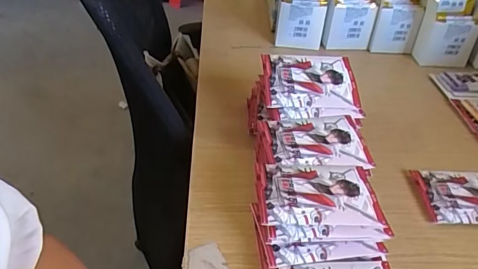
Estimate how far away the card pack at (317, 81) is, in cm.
45.7
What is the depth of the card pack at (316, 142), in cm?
41.5
